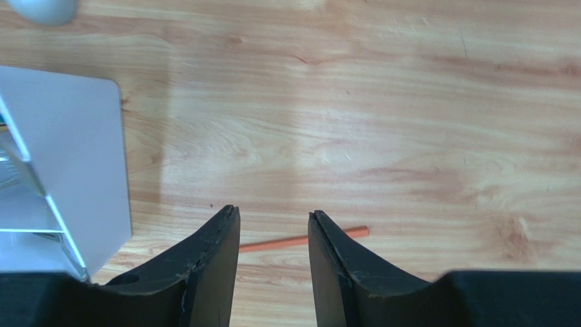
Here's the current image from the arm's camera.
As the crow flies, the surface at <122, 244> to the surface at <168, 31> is 7.1 inches.
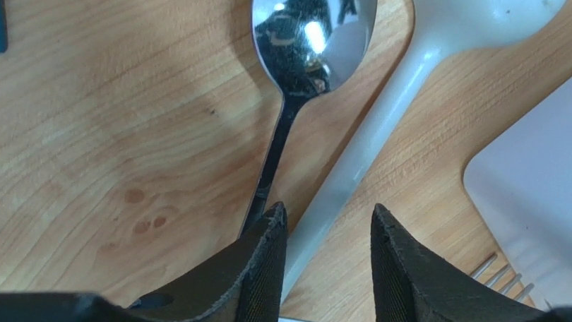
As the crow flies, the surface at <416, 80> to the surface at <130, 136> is 3.4 inches.
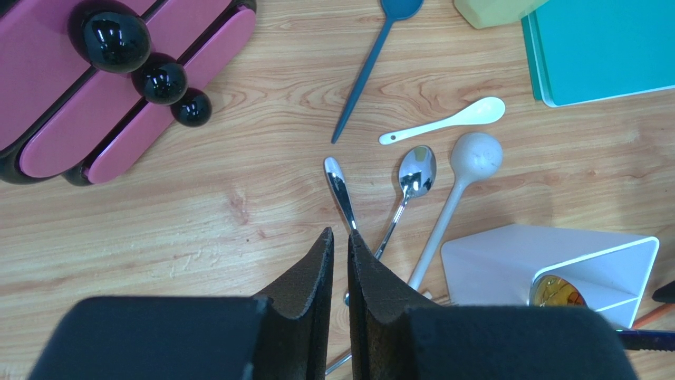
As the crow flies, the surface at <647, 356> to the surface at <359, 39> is 18.2 inches.
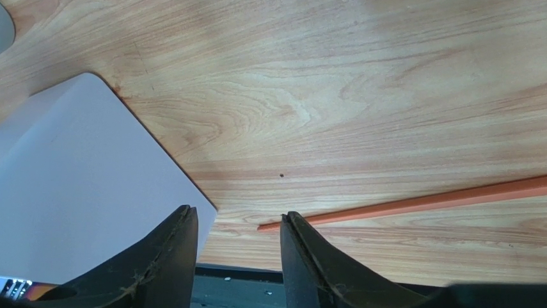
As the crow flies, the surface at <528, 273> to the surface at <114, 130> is 10.2 inches.
